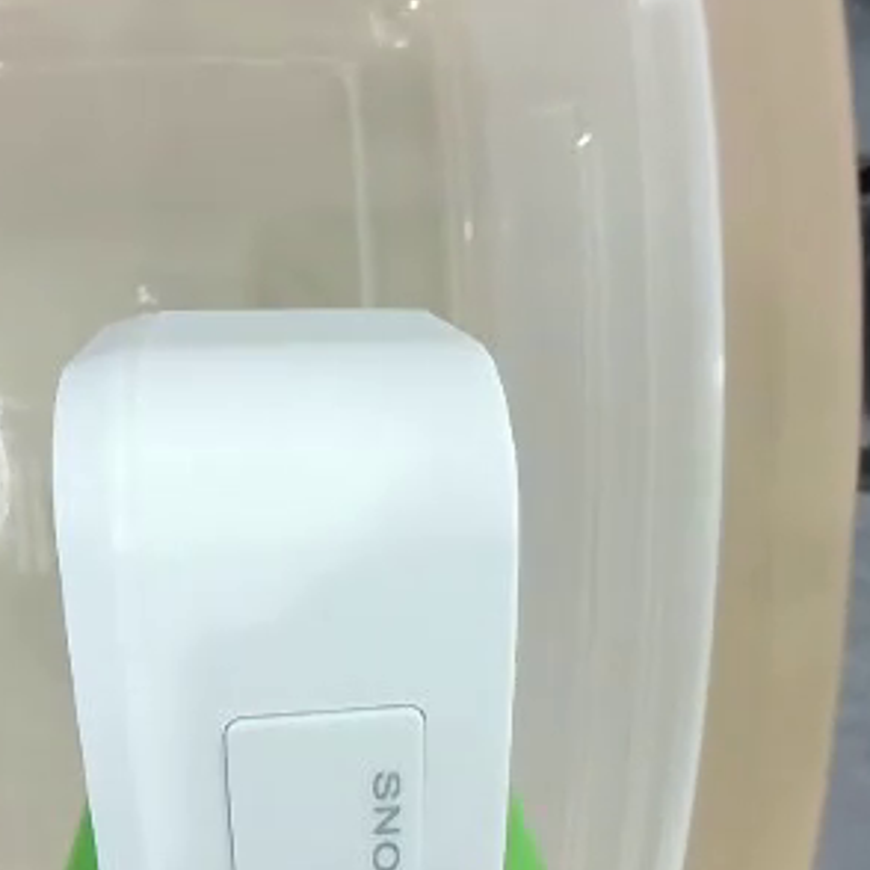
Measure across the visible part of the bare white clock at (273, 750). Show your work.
Physical size ≈ 4.6 cm
Edge pixels: (81, 750), (510, 750)
Size in the image = 510 − 81 = 429 px
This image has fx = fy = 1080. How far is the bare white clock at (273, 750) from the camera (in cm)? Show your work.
Distance = focal length × physical size / size in the image = 1080 × 4.6 / 429 = 11.6 cm
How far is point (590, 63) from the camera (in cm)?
20.0
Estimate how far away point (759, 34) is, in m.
0.27
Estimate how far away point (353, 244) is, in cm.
27.4
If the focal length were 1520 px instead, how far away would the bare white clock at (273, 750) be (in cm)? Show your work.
Distance = focal length × physical size / size in the image = 1520 × 4.6 / 429 = 16.3 cm
